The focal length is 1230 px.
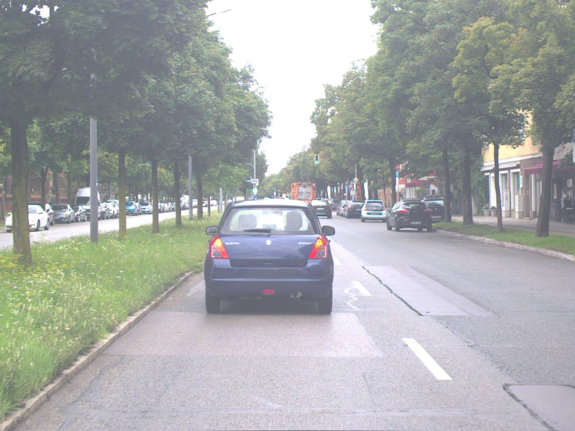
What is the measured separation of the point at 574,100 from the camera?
3111 centimetres

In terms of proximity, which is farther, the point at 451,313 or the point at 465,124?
the point at 465,124

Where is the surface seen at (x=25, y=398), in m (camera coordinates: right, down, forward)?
(-1.74, 1.21, 8.19)

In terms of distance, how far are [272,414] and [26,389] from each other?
1717 millimetres

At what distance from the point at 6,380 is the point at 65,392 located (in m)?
1.32

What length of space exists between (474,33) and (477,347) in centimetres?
3474

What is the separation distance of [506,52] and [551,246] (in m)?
8.30

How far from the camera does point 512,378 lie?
34.5 ft

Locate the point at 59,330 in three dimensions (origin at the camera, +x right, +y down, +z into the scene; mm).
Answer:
(-1941, 975, 10508)

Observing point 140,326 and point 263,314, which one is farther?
point 263,314

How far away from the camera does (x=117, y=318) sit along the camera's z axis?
13.0 metres

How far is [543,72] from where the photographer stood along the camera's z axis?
3259 cm

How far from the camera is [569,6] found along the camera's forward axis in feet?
129

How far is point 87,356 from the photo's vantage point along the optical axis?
9.78 meters

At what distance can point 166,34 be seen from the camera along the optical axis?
19148 millimetres

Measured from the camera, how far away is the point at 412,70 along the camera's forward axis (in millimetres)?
52251

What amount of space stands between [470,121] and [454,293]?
27547 millimetres

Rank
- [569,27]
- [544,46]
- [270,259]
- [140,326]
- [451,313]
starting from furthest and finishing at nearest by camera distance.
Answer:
[544,46], [569,27], [451,313], [270,259], [140,326]

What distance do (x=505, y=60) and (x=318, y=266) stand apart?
2667cm

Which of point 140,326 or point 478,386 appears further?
point 140,326

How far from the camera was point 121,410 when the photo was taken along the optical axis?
28.7 ft

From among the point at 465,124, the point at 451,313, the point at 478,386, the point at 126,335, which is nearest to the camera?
the point at 478,386

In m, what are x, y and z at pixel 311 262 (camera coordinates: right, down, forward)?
(0.30, 0.57, 15.07)
